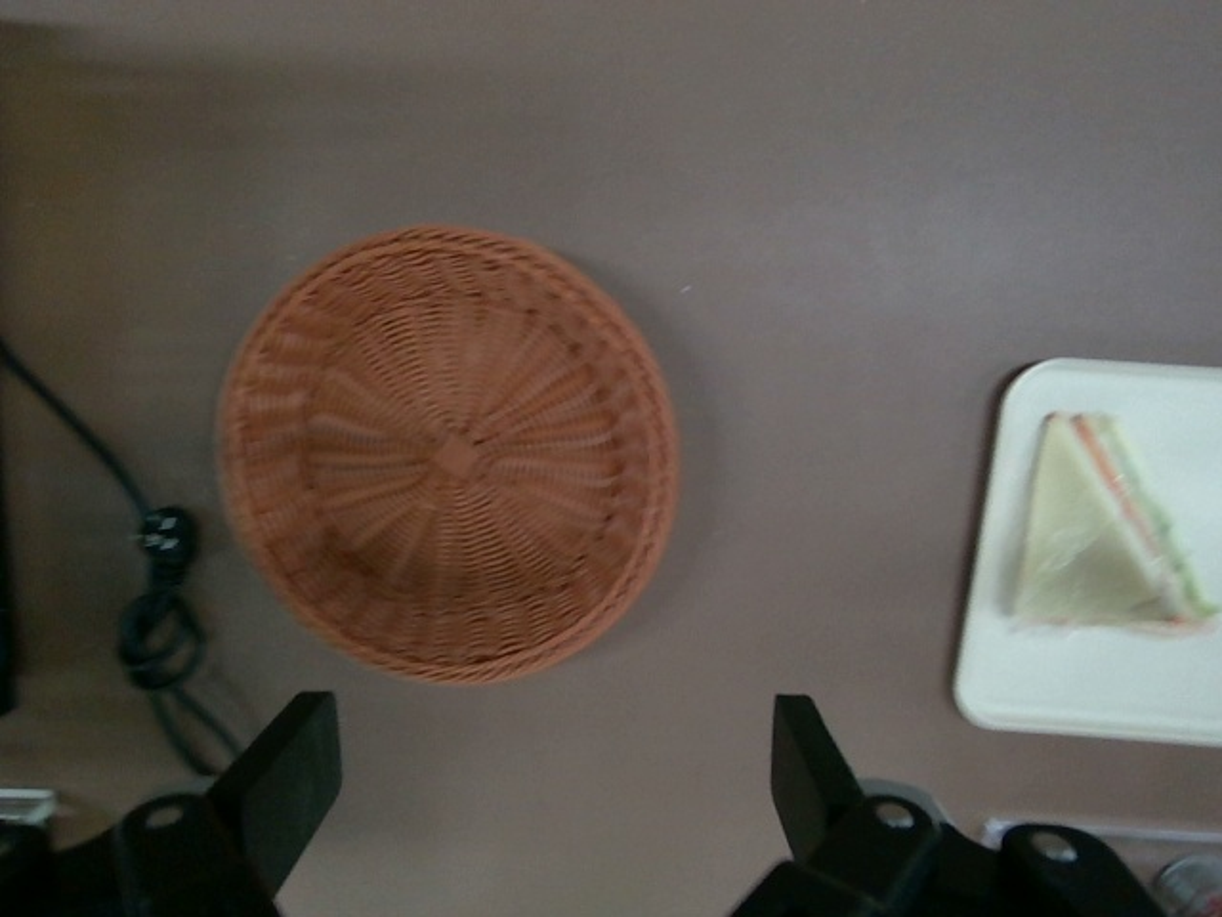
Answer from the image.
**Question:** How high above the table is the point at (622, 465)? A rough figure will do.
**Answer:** 0.02 m

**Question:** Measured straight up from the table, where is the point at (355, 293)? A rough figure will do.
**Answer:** 0.04 m

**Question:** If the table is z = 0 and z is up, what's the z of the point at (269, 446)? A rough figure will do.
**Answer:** 0.03 m

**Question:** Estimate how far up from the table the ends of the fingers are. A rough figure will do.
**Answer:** 0.36 m

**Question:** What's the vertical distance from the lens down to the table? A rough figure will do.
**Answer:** 0.51 m

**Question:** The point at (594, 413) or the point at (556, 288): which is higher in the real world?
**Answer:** The point at (556, 288)

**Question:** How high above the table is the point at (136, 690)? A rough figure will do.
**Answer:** 0.00 m

